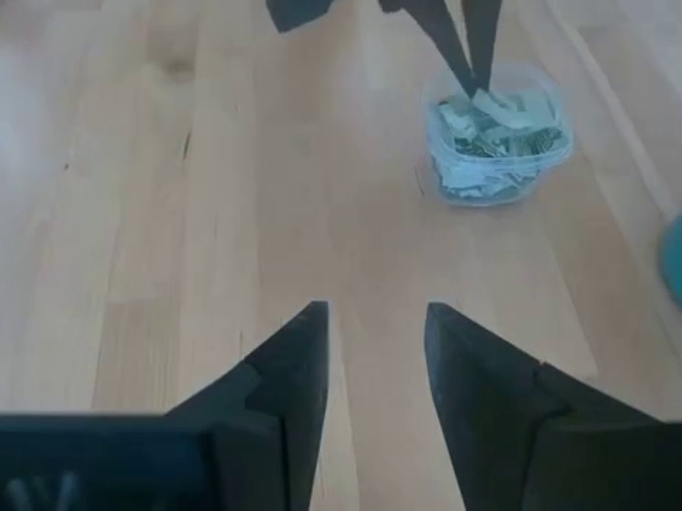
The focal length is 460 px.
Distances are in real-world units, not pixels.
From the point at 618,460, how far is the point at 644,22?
19.27 inches

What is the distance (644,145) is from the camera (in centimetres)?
33.6

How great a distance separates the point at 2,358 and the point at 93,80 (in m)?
0.238

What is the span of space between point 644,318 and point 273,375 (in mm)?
275

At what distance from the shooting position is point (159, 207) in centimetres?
31.3

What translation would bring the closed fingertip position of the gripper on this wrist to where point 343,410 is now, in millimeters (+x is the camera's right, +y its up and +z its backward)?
(-8, -64, -136)

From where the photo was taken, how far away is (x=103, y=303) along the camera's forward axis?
10.91 inches

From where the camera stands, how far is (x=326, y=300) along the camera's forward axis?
0.911ft

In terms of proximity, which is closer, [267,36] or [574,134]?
[574,134]

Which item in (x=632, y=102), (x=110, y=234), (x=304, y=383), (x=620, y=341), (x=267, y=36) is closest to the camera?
(x=304, y=383)

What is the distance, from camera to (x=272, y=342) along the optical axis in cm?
8.2

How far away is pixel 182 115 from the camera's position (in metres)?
0.356

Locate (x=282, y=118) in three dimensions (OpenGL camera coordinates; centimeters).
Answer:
(-4.5, 10.5, -35.4)

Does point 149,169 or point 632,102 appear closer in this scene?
point 149,169

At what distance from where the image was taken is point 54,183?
324mm

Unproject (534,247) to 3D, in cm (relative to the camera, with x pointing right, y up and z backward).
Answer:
(12.3, 0.5, -29.5)

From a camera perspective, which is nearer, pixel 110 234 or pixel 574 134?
pixel 110 234

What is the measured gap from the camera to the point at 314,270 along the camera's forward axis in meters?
0.288

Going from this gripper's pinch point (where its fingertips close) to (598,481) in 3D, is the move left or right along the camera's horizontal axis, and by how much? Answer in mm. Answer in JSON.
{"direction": "right", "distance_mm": 18}

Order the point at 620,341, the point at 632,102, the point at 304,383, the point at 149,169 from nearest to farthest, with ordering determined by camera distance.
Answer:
the point at 304,383, the point at 620,341, the point at 149,169, the point at 632,102

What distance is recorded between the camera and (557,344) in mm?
263

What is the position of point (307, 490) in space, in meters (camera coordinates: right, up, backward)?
(-0.006, -0.041, -0.079)

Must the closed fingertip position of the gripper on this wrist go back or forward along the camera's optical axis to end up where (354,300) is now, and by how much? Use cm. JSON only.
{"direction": "forward", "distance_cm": 16.8}

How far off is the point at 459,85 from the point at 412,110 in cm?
7.0

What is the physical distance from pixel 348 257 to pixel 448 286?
63 millimetres

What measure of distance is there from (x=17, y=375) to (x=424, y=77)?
1.144 ft

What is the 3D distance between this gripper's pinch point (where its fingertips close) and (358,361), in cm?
15.5
